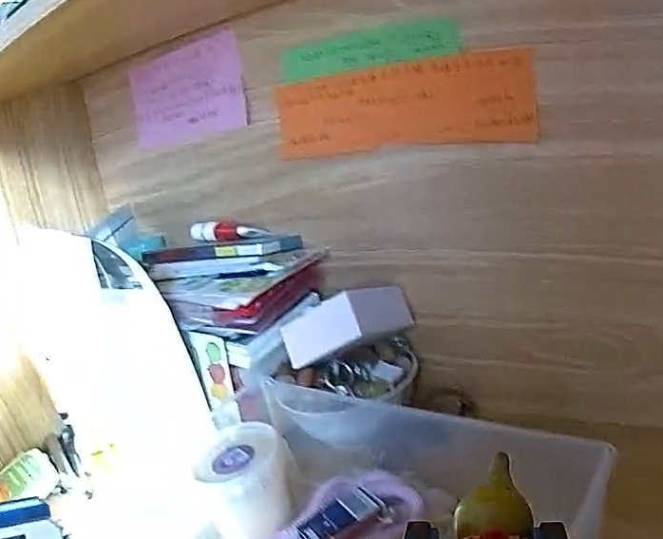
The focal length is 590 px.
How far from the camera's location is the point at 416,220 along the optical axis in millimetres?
431

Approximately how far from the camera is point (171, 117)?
1.744ft

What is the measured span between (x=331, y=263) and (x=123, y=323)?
17.7cm

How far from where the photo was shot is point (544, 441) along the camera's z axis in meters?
0.281

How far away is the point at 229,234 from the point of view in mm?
504

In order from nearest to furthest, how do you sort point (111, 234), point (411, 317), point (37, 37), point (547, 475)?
1. point (547, 475)
2. point (37, 37)
3. point (411, 317)
4. point (111, 234)

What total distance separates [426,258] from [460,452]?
6.39 inches

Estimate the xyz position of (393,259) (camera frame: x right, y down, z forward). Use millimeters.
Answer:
(47, -8, 453)

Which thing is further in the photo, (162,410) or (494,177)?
(162,410)

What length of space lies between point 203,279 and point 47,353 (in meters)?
0.206

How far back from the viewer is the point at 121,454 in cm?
50.7

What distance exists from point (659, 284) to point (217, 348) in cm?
31.5

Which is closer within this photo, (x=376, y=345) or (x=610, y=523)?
(x=610, y=523)

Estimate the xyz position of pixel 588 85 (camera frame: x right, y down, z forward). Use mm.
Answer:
(150, -121, 331)

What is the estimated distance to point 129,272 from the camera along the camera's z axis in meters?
0.412

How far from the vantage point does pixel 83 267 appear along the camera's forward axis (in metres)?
0.384

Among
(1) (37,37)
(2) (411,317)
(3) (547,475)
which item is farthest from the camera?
(2) (411,317)

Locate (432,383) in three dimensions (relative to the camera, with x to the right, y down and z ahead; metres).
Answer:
(0.082, 0.092, 0.467)

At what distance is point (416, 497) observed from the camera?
0.316 metres

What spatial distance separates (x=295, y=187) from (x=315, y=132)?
0.169 ft

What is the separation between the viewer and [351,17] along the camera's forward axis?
0.402 meters

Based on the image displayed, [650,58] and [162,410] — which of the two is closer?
[650,58]

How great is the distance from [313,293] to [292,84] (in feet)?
0.556
